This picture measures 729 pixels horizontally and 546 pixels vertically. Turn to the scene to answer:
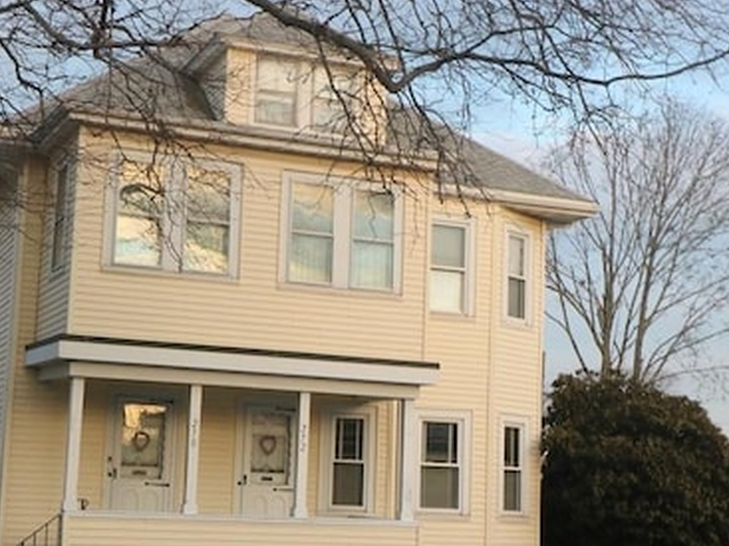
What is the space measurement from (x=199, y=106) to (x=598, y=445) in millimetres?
8492

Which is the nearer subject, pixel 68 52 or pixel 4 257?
pixel 68 52

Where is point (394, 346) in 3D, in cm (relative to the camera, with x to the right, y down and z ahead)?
(45, 110, 2152)

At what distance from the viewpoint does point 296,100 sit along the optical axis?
21499 millimetres

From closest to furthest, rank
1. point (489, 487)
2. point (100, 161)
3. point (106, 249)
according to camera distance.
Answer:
point (100, 161), point (106, 249), point (489, 487)

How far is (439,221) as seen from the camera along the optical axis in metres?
22.9

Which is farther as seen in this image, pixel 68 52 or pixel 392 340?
pixel 392 340

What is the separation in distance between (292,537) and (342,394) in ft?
7.52

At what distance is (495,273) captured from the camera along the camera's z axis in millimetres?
23513

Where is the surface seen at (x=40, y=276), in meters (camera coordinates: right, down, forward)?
(-4.76, 0.06, 20.96)

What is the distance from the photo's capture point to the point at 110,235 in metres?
19.8

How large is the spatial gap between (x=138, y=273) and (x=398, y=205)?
431 cm

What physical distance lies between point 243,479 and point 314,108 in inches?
227

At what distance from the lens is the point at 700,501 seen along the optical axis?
22829 millimetres

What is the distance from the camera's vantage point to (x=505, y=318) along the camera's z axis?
23.7m

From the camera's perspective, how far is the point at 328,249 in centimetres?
2143

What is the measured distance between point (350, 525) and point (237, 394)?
283cm

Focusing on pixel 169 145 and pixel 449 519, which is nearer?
pixel 169 145

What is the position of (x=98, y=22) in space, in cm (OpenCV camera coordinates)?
(-246, -231, 1310)

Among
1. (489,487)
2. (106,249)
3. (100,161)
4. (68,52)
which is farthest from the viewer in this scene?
(489,487)

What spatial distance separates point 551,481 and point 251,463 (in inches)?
212

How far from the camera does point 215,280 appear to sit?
20480 mm

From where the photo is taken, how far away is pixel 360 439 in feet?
73.6
